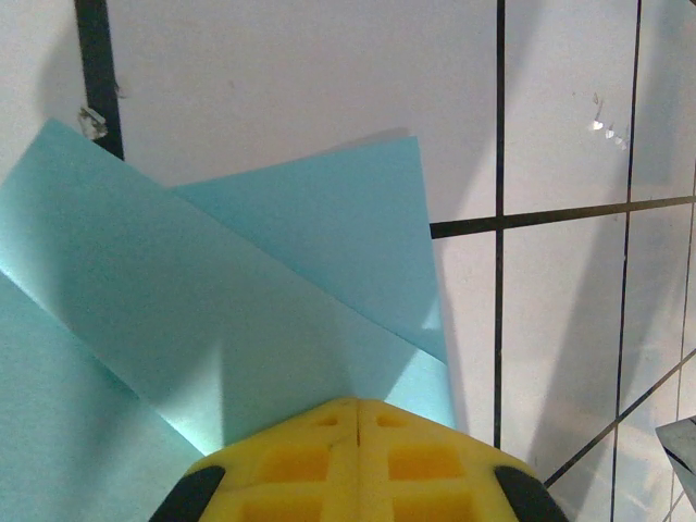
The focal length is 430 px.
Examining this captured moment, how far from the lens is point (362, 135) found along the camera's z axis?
0.090 metres

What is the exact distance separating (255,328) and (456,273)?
5.9 centimetres

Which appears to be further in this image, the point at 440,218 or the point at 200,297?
the point at 440,218

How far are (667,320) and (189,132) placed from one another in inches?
10.58

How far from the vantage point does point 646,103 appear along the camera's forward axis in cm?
18.8

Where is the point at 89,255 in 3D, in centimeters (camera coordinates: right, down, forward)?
(-3.7, -0.1, 6.1)

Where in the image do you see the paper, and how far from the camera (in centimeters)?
[219,295], 7.4 centimeters

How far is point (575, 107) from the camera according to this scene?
0.483ft

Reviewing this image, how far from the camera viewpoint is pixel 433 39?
0.101 meters

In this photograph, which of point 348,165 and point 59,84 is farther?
point 348,165

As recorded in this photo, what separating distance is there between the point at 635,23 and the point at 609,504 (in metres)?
0.216

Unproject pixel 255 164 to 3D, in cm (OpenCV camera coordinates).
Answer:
(-1.6, -1.7, 7.6)

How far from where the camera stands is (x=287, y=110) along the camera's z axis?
0.079 m

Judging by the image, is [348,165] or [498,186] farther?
[498,186]

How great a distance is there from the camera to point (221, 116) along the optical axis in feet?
0.234

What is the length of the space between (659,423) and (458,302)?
215 mm

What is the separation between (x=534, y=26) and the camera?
0.127 metres

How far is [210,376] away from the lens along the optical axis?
0.074 m
